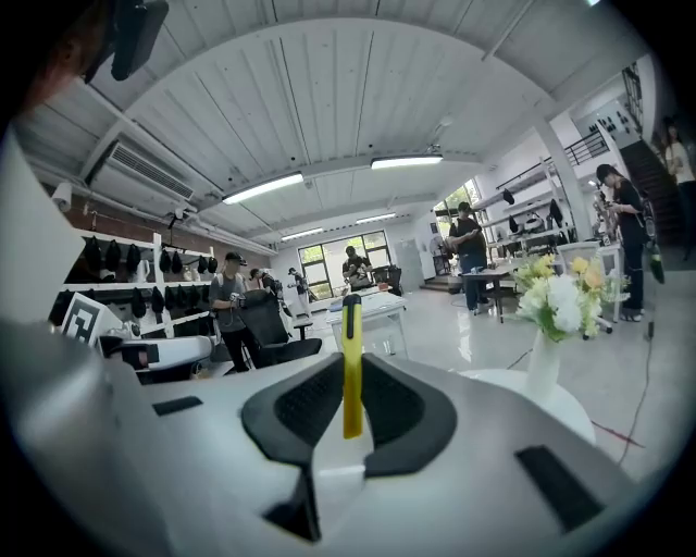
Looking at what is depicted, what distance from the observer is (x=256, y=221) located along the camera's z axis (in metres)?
3.52

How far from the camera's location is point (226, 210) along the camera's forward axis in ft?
8.60

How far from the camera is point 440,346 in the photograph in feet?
5.62

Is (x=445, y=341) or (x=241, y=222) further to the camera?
(x=241, y=222)

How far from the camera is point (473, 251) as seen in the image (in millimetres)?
2180

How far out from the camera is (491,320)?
1832mm

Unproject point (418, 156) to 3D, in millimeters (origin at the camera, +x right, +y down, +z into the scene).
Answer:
(965, -1739, 2024)

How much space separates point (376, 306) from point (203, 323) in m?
2.21

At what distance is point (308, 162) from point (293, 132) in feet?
2.07

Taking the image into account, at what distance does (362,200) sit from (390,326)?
355.6cm

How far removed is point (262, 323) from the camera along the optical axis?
1615mm

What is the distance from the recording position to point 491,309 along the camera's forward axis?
2.15 metres

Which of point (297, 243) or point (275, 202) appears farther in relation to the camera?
point (297, 243)

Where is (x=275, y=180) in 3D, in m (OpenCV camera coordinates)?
(-1.028, -1.236, 1.875)

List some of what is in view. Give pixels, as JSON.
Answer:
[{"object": "knife", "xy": [350, 364]}]

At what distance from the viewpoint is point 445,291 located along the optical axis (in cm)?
413.6

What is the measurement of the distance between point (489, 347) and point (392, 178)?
11.215 feet

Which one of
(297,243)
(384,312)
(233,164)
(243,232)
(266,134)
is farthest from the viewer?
(297,243)
